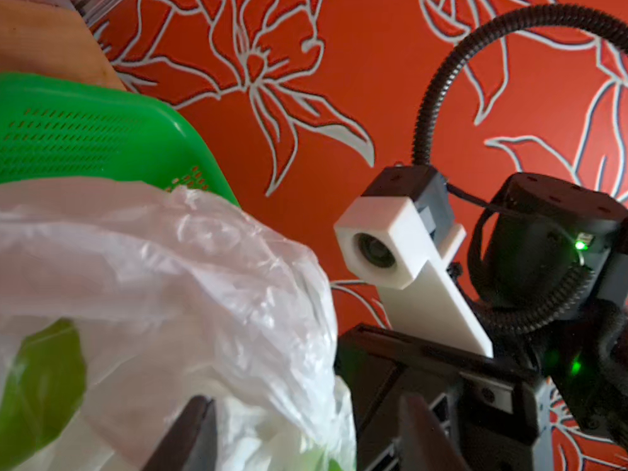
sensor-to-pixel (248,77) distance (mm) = 589
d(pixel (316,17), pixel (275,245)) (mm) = 490
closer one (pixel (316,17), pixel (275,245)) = pixel (275,245)
